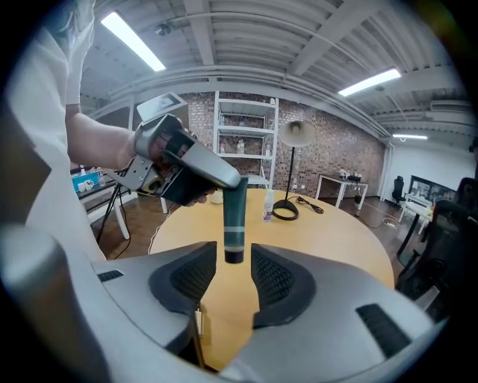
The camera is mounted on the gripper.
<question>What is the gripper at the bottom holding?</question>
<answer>It isn't holding anything yet, though a dark tube is right by its jaws.</answer>
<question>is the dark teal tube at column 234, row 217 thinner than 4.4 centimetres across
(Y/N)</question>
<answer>Y</answer>
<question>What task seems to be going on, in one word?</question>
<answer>Handover</answer>
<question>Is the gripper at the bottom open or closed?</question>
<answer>The gripper is open.</answer>
